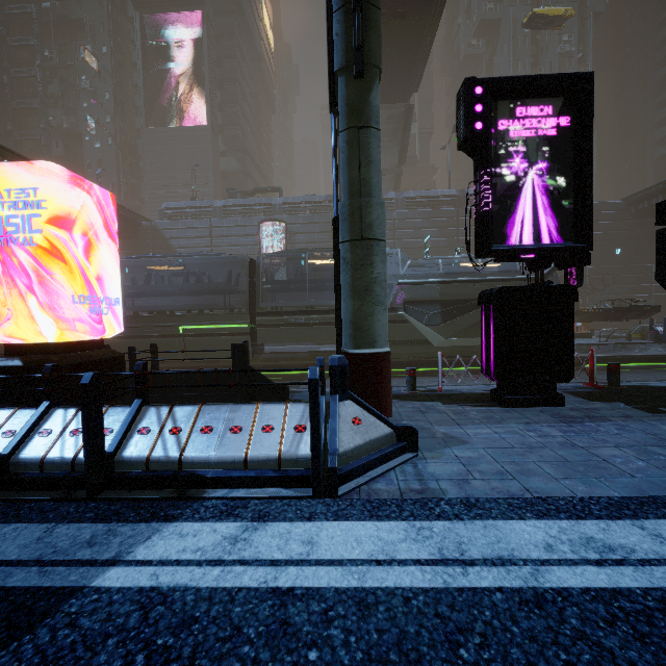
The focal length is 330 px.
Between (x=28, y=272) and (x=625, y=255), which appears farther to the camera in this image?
(x=28, y=272)

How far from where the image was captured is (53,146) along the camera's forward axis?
45781 mm

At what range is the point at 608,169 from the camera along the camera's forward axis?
5716 centimetres

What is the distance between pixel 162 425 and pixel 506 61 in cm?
6110

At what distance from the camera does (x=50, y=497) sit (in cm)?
340

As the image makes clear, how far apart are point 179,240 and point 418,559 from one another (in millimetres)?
36075

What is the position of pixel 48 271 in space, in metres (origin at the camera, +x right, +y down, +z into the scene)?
(-28.95, -6.30, 33.88)

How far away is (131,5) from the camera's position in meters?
46.0

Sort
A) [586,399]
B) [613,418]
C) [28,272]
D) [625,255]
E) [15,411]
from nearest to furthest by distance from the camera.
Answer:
[15,411], [613,418], [586,399], [625,255], [28,272]

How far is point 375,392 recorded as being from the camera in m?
5.34

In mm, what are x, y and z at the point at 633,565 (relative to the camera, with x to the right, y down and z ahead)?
(2085, 1615, 2312)

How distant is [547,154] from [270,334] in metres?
12.1

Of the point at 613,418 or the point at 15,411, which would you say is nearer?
the point at 15,411

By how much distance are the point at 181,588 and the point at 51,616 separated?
0.74m

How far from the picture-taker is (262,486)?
136 inches

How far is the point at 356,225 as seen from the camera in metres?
5.26

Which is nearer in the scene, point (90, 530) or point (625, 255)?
point (90, 530)

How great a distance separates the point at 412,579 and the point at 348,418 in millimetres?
1892

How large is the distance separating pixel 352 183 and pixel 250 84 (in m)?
61.2

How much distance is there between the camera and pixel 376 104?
529 centimetres

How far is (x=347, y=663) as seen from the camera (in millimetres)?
1718

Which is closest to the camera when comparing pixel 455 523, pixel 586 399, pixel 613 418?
pixel 455 523

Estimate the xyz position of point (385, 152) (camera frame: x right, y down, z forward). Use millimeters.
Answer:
(5316, -18265, 33688)
